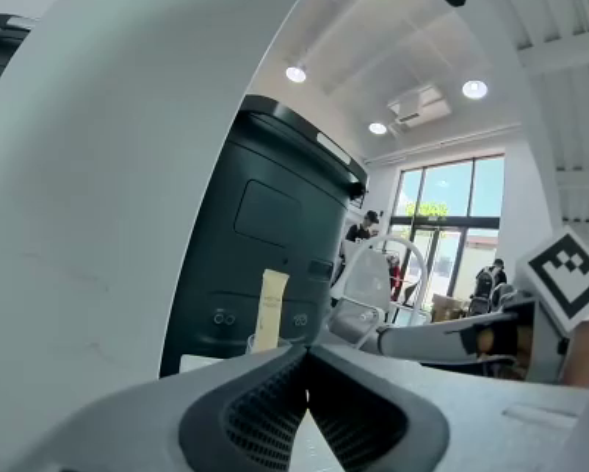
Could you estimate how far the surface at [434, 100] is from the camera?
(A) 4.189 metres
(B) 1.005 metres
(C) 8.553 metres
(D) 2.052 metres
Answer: A
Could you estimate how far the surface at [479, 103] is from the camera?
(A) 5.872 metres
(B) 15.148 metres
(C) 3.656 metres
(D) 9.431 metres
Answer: C
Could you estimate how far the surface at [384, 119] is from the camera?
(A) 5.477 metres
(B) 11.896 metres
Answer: A
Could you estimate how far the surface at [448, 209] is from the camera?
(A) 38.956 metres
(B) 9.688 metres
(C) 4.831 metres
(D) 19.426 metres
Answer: C
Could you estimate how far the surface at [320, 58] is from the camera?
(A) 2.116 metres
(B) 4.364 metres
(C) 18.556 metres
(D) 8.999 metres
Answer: B
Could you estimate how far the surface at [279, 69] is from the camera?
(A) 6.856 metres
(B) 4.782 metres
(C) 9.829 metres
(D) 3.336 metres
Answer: B
